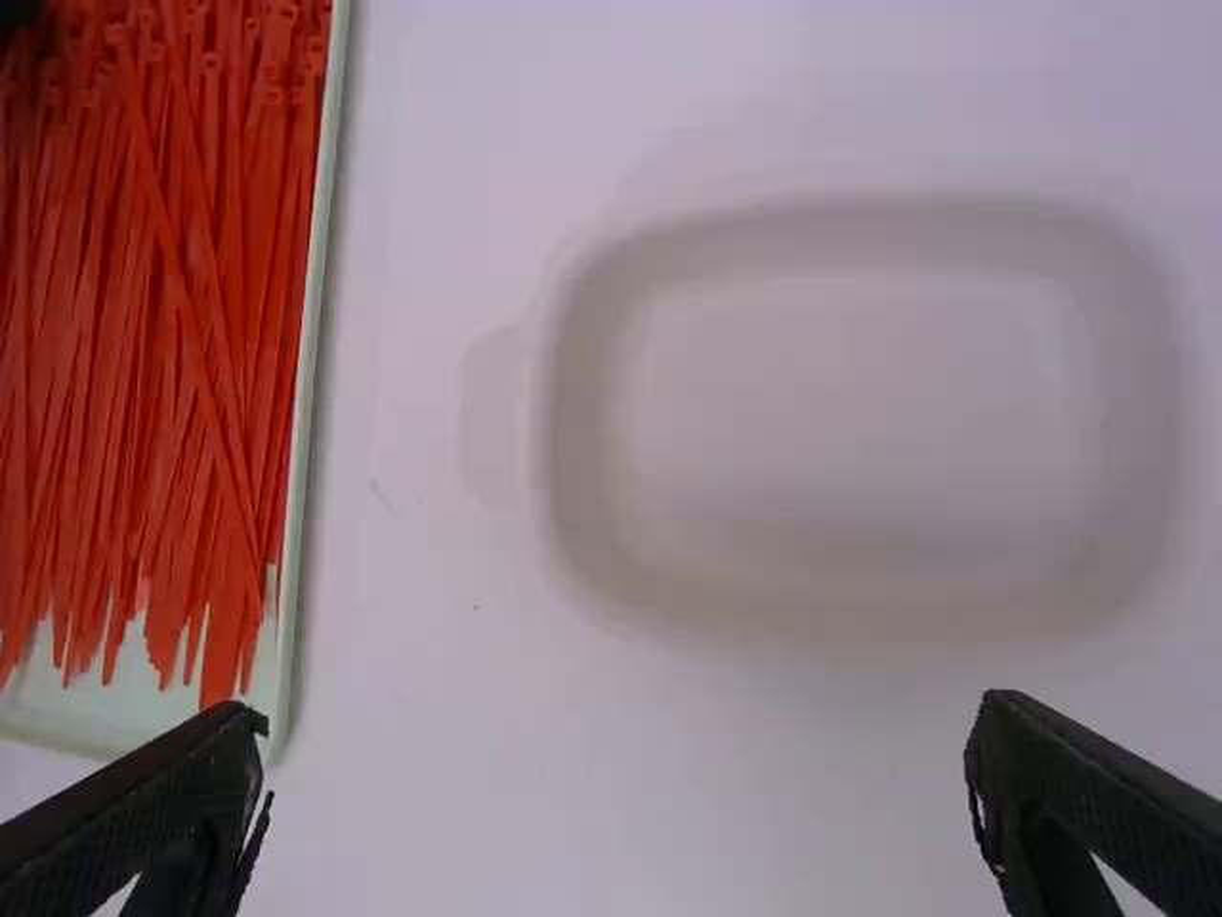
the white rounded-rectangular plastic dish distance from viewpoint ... 27 centimetres
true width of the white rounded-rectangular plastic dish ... 19 centimetres
